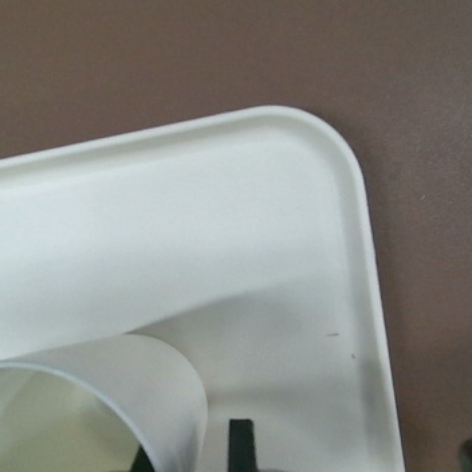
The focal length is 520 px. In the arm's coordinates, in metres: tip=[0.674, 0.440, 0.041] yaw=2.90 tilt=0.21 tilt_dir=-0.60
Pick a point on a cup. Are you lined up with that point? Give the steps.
Cup: pixel (39, 423)
Where the gripper would land: (198, 447)
Error right in the picture ≈ -0.063 m
Error up in the picture ≈ 0.000 m
Picture right, in the arm's axes = (cos(yaw), sin(yaw)) = (cos(2.90), sin(2.90)) = (-0.971, 0.239)
Picture up, in the arm's axes = (-sin(yaw), cos(yaw)) = (-0.239, -0.971)
Move = error right · picture right + error up · picture up = -0.063 · (-0.971, 0.239) + 0.000 · (-0.239, -0.971) = (0.061, -0.015) m
Goal = tip + move = (0.674, 0.440) + (0.061, -0.015) = (0.735, 0.425) m
Length of the move = √(0.061² + (-0.015)²) = 0.063 m
Lined up (within 0.02 m)? 0.063 ≥ 0.02, so no
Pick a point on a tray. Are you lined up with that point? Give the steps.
Tray: pixel (212, 236)
Where the gripper would land: (198, 447)
Error right in the picture ≈ -0.003 m
Error up in the picture ≈ 0.066 m
Picture right, in the arm's axes = (cos(yaw), sin(yaw)) = (cos(2.90), sin(2.90)) = (-0.971, 0.239)
Picture up, in the arm's axes = (-sin(yaw), cos(yaw)) = (-0.239, -0.971)
Move = error right · picture right + error up · picture up = -0.003 · (-0.971, 0.239) + 0.066 · (-0.239, -0.971) = (-0.013, -0.065) m
Goal = tip + move = (0.674, 0.440) + (-0.013, -0.065) = (0.661, 0.375) m
Length of the move = √((-0.013)² + (-0.065)²) = 0.066 m
Lined up (within 0.02 m)? 0.066 ≥ 0.02, so no
